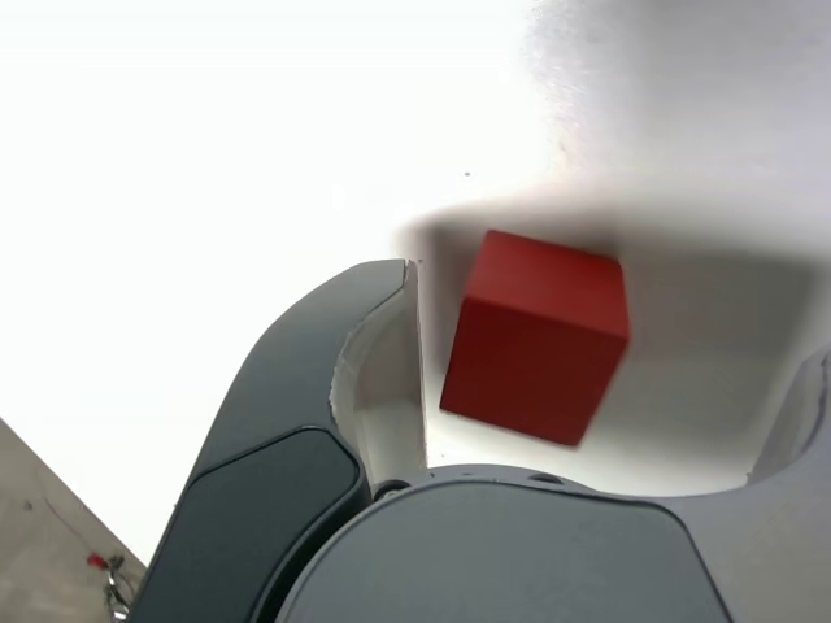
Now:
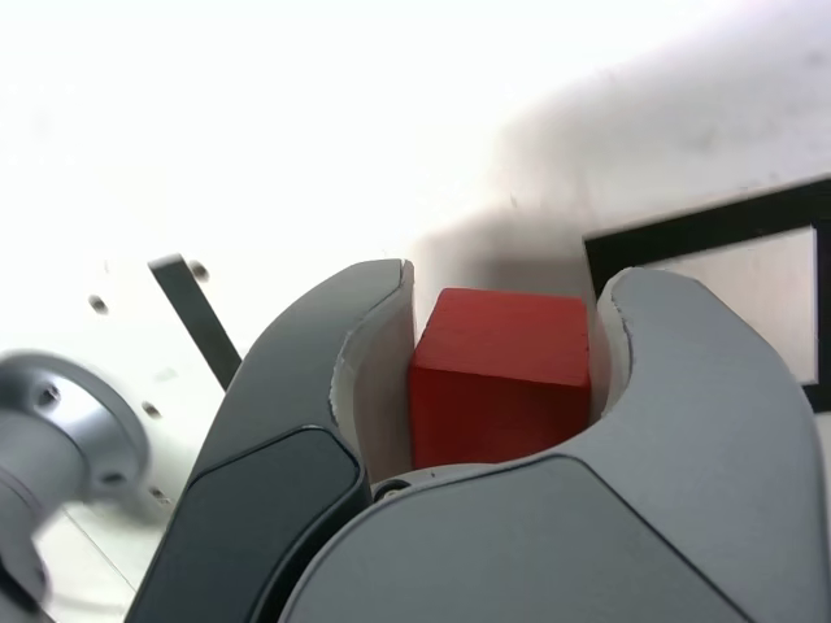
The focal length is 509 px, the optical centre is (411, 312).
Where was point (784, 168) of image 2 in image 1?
out of view
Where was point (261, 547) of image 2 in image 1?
on the gripper
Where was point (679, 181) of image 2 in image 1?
out of view
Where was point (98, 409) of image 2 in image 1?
out of view
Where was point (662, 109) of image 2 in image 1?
out of view
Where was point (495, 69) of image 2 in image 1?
out of view
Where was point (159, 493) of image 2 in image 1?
out of view
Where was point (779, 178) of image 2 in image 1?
out of view
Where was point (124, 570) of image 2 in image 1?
out of view
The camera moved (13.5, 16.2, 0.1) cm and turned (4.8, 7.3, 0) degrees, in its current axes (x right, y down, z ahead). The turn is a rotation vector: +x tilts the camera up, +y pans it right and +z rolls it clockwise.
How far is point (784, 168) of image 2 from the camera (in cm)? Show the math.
Match in image 1: out of view, so can't triangulate
Estimated depth: about 17.6 cm
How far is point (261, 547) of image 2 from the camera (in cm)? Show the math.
Match in image 1: it moves with the camera, so can't triangulate
Estimated depth: about 6.0 cm
